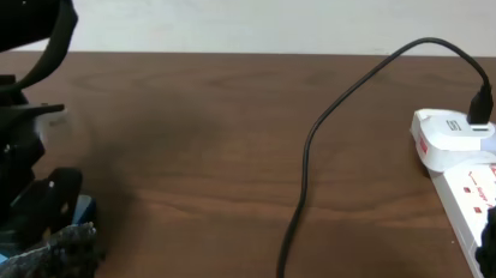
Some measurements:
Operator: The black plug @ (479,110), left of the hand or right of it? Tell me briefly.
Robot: right
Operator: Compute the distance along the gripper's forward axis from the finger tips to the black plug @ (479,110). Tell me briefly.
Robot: Estimated 0.220 meters.
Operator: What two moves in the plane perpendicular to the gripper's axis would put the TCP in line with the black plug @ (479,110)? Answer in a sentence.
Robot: You'd move 0.166 meters right and 0.058 meters down.
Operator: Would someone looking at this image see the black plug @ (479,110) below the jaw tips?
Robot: No.
